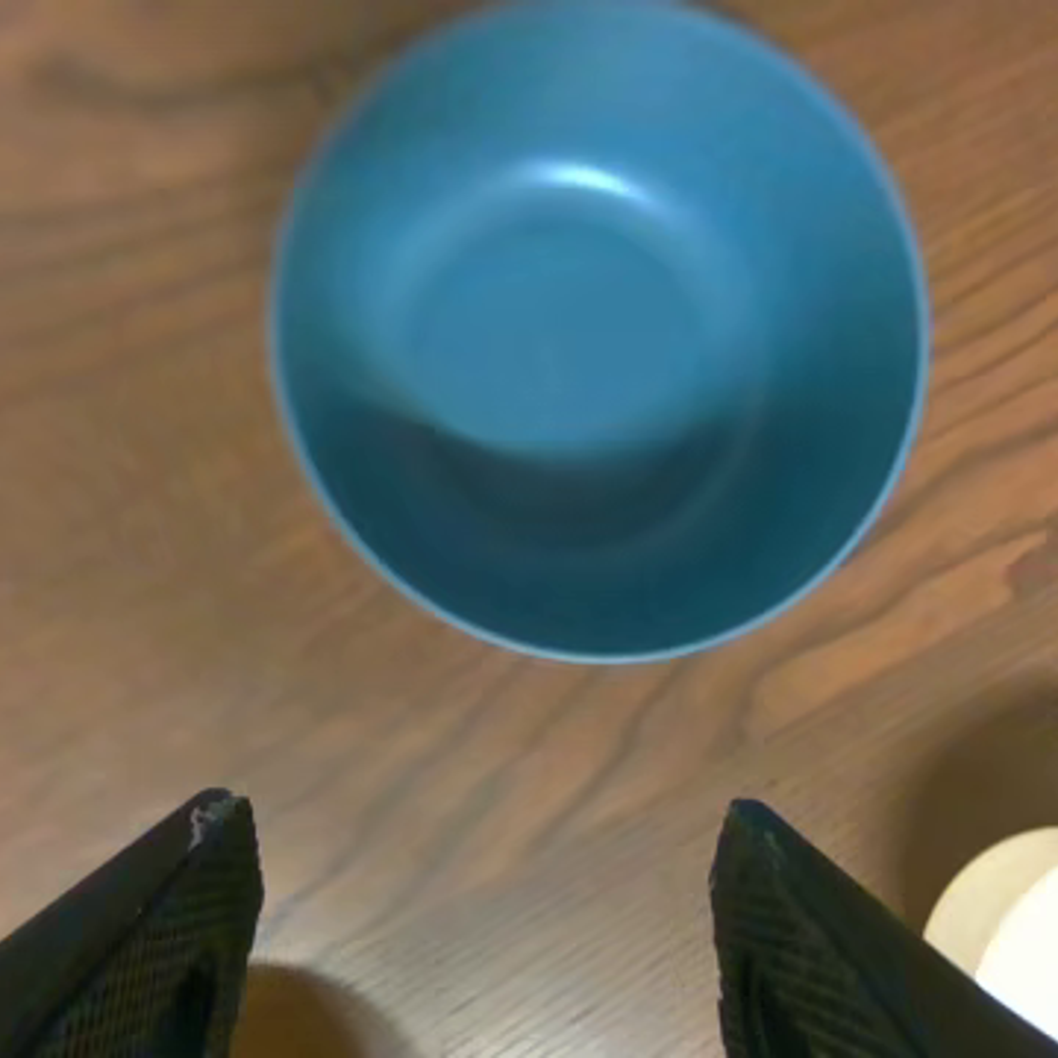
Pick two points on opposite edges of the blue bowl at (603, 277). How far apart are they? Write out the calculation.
True size ≈ 16.8 cm
Edge pixels: (274, 330), (927, 330)
Size in the image = 927 − 274 = 653 px
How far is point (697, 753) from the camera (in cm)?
30.7
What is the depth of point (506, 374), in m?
0.30
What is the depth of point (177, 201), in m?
0.29
